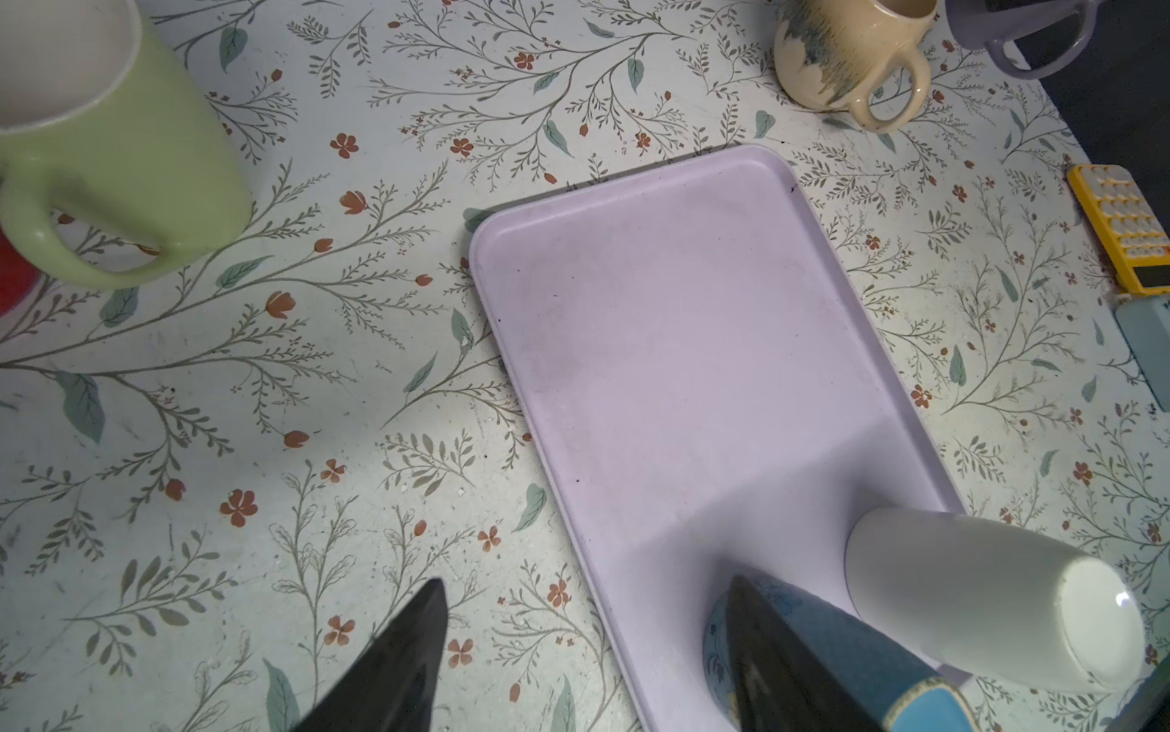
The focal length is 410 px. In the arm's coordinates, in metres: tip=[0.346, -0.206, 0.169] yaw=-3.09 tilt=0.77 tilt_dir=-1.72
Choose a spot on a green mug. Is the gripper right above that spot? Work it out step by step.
Green mug: at (116, 150)
Spot straight below the gripper: (531, 538)
Offset right in the picture ≈ -0.172 m
Offset up in the picture ≈ 0.143 m
Picture right, in the arm's axes = (cos(yaw), sin(yaw)) = (cos(-3.09), sin(-3.09)) = (-0.999, -0.052)
Picture up, in the arm's axes = (-sin(yaw), cos(yaw)) = (0.052, -0.999)
Move = offset right × picture right + offset up × picture up = -0.172 × (-0.999, -0.052) + 0.143 × (0.052, -0.999) = (0.179, -0.134) m
Target = tip + move = (0.346, -0.206) + (0.179, -0.134) = (0.525, -0.340) m
Distance to move = √(0.179² + (-0.134)²) = 0.224 m
Lined up (within 0.02 m)? 0.224 ≥ 0.02, so no
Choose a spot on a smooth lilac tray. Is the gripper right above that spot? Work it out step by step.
Smooth lilac tray: at (725, 423)
Spot straight below the gripper: (531, 538)
Offset right in the picture ≈ 0.131 m
Offset up in the picture ≈ 0.066 m
Picture right, in the arm's axes = (cos(yaw), sin(yaw)) = (cos(-3.09), sin(-3.09)) = (-0.999, -0.052)
Picture up, in the arm's axes = (-sin(yaw), cos(yaw)) = (0.052, -0.999)
Move = offset right × picture right + offset up × picture up = 0.131 × (-0.999, -0.052) + 0.066 × (0.052, -0.999) = (-0.127, -0.073) m
Target = tip + move = (0.346, -0.206) + (-0.127, -0.073) = (0.219, -0.279) m
Distance to move = √((-0.127)² + (-0.073)²) = 0.146 m
Lined up (within 0.02 m)? 0.146 ≥ 0.02, so no
